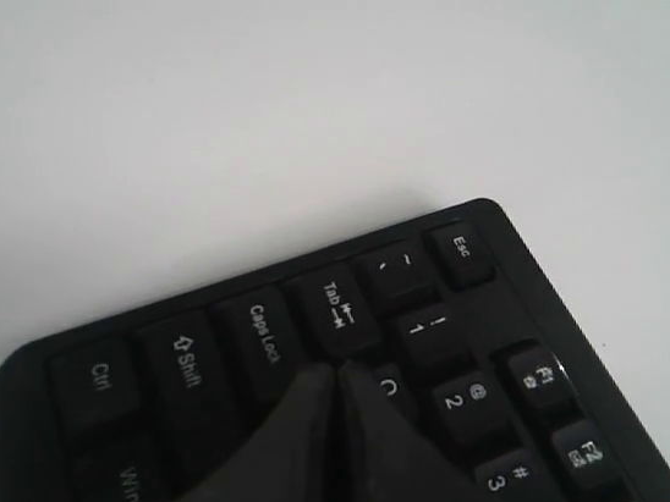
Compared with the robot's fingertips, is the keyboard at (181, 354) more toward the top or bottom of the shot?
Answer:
Top.
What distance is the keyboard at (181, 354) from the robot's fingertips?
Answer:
About 41 millimeters.
